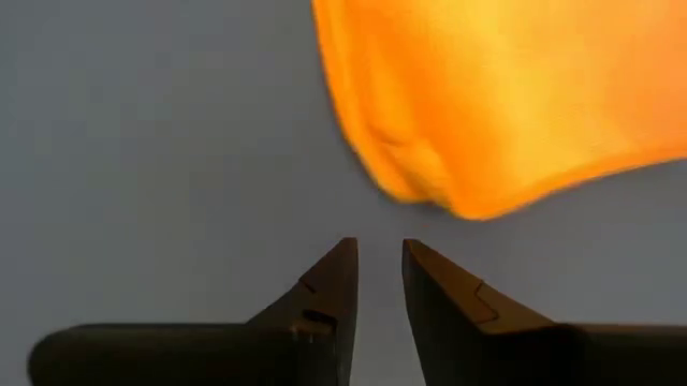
Roughly how far is the point at [239, 194] from the point at [253, 205] in the actual scene?

around 0.7 cm

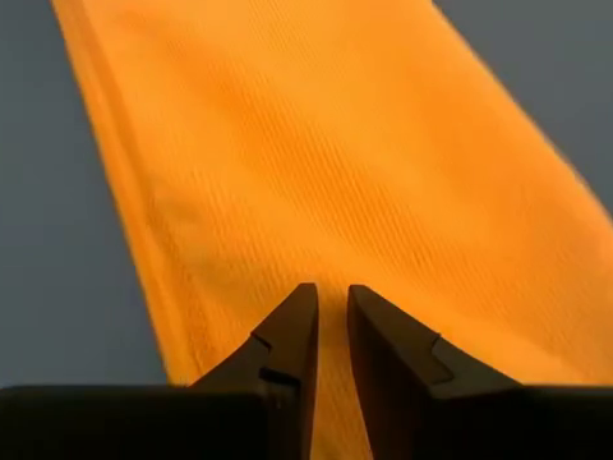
Roughly how far is the point at [210, 83] from the point at [93, 334] in the actual scene?

around 9.0 cm

